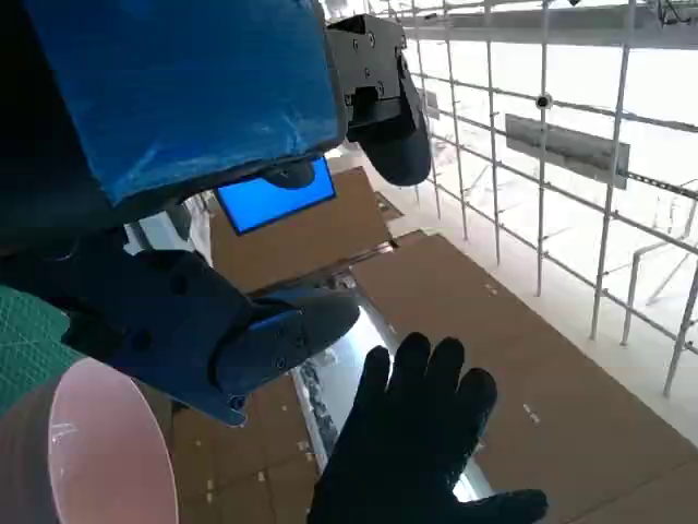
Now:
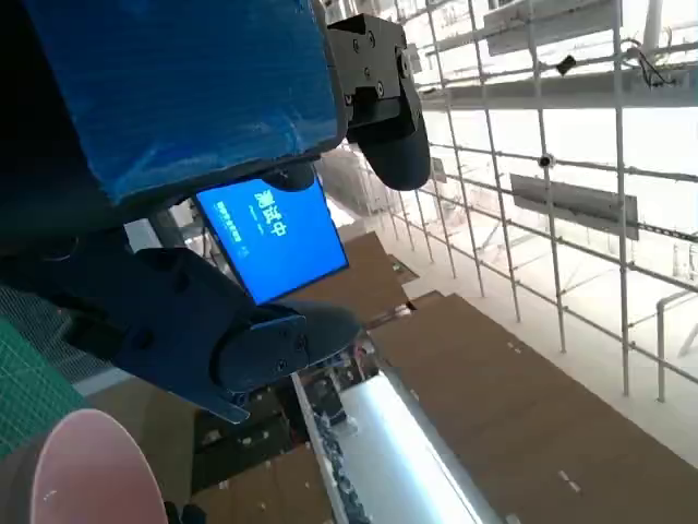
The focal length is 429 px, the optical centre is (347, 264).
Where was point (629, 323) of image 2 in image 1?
[605, 271]
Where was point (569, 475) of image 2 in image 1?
[531, 408]
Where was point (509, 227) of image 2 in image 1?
[499, 169]
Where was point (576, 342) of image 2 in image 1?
[551, 287]
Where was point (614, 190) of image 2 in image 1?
[609, 136]
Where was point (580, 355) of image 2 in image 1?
[554, 299]
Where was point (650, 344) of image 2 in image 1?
[622, 292]
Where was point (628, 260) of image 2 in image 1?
[613, 209]
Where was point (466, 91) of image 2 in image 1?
[468, 19]
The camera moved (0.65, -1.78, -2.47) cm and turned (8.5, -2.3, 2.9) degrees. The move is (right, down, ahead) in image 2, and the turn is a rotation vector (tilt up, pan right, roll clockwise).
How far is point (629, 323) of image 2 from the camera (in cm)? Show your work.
Match in image 1: (605, 271)
Lens distortion: small
Corrected for the turn = (605, 271) rotated by (-8.5, 2.3, -2.9) degrees = (634, 322)
Shift in x = 634 - 629 = 5 px, too small to triangulate
Estimated depth ~ 297.7 cm
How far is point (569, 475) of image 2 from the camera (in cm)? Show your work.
Match in image 1: (531, 408)
Lens distortion: small
Corrected for the turn = (531, 408) rotated by (-8.5, 2.3, -2.9) degrees = (574, 476)
Shift in x = 574 - 569 = 5 px, too small to triangulate
Estimated depth ~ 210.2 cm
